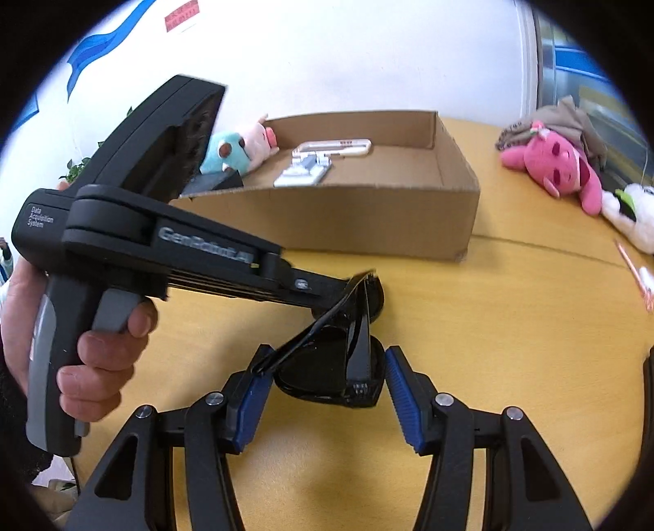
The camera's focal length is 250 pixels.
The distance from the camera to the surface at <372, 192> is 18.1 centimeters.
The camera's distance to the surface at <175, 371> comes out to 17.7 centimeters.
distance from the surface at <475, 244> to the surface at <175, 371> is roughly 31.6 centimeters
Comparing how far the surface at <352, 317> and the surface at <314, 410> are from the camera, the nearer is the surface at <352, 317>.
